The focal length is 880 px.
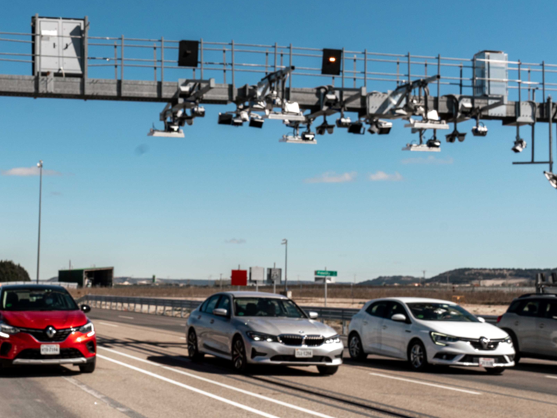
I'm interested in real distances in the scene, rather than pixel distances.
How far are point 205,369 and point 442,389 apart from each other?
4813 mm

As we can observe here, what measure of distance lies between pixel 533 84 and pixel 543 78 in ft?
1.39

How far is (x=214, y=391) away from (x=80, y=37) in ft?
34.1

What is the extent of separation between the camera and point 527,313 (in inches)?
863

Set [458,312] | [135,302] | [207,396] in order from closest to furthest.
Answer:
[207,396]
[458,312]
[135,302]

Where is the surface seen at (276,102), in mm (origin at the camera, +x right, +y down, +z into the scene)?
(-77, -2648, 21909)

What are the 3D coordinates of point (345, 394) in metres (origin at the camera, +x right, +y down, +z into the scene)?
(1.03, 2.92, 14.24)

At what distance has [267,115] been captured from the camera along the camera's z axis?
21917mm

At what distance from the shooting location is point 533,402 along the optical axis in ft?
46.6

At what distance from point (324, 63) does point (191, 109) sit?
12.3 feet

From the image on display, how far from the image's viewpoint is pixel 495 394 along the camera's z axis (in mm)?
15097

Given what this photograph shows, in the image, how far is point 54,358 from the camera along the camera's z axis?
15.3 meters

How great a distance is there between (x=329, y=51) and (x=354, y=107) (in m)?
1.59

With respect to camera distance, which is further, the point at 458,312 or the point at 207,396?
the point at 458,312

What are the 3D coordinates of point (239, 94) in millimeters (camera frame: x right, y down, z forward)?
(-986, -2855, 21957)

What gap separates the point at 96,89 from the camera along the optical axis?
68.8 feet

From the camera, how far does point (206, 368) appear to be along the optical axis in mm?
18141

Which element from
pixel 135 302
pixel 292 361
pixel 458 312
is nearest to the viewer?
pixel 292 361

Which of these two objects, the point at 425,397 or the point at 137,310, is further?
the point at 137,310

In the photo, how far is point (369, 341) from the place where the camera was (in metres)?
20.9

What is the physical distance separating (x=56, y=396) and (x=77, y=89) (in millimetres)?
9710

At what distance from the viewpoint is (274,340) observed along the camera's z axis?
16.8 m

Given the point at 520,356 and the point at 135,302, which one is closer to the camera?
the point at 520,356
